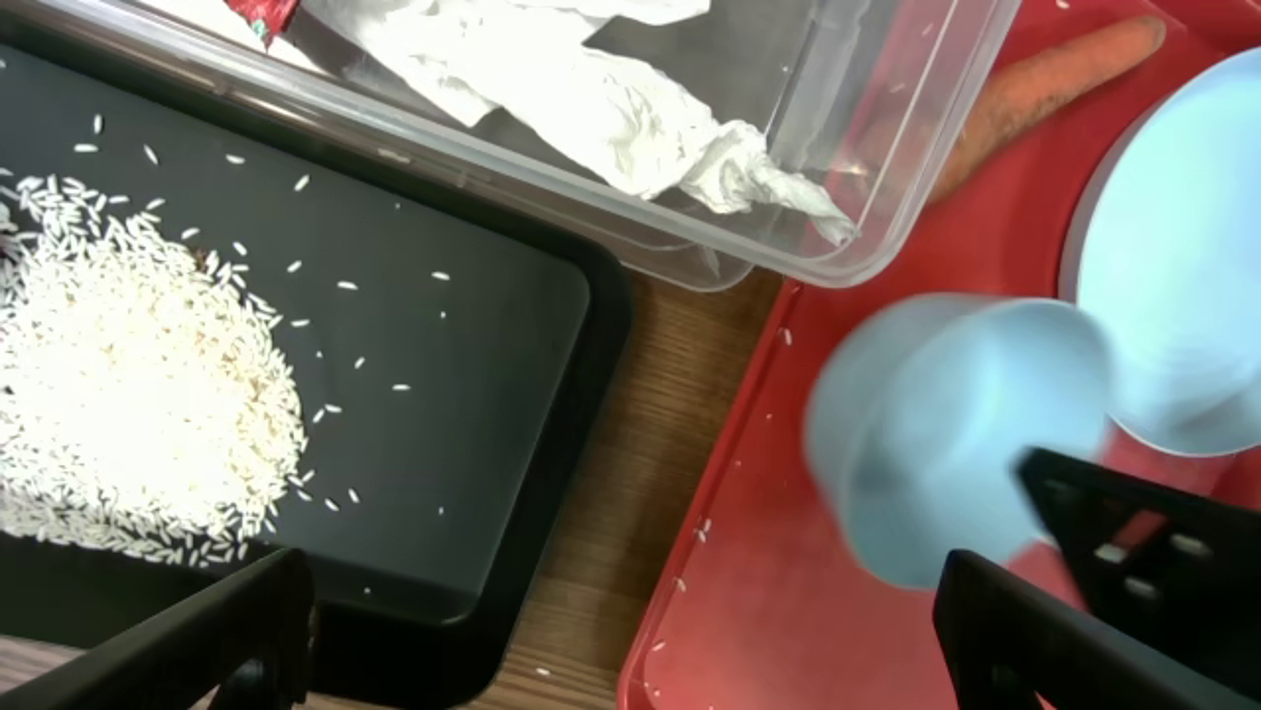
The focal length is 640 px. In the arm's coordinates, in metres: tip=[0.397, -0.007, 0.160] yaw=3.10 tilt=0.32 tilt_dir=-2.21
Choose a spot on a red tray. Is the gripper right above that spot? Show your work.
Red tray: at (777, 630)
Spot straight below the gripper: (553, 363)
Gap right in the image ≈ 0.105 m
Gap up in the image ≈ -0.134 m
Image right, in the arm's axes = (cos(yaw), sin(yaw)) = (cos(3.10), sin(3.10)) = (-0.999, 0.042)
Image up, in the arm's axes = (-sin(yaw), cos(yaw)) = (-0.042, -0.999)
Move = gap right · image right + gap up · image up = 0.105 · (-0.999, 0.042) + (-0.134) · (-0.042, -0.999) = (-0.099, 0.138) m
Target = tip + move = (0.397, -0.007) + (-0.099, 0.138) = (0.298, 0.131) m
Distance to move = √((-0.099)² + 0.138²) = 0.170 m
Lined up (within 0.02 m)? 0.170 ≥ 0.02, so no
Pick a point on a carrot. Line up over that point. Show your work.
Carrot: at (1031, 87)
Spot straight below the gripper: (553, 363)
Gap right in the image ≈ 0.183 m
Gap up in the image ≈ 0.109 m
Image right, in the arm's axes = (cos(yaw), sin(yaw)) = (cos(3.10), sin(3.10)) = (-0.999, 0.042)
Image up, in the arm's axes = (-sin(yaw), cos(yaw)) = (-0.042, -0.999)
Move = gap right · image right + gap up · image up = 0.183 · (-0.999, 0.042) + 0.109 · (-0.042, -0.999) = (-0.187, -0.101) m
Target = tip + move = (0.397, -0.007) + (-0.187, -0.101) = (0.210, -0.108) m
Distance to move = √((-0.187)² + (-0.101)²) = 0.213 m
Lined up to begin with (within 0.02 m)? 0.213 ≥ 0.02, so no
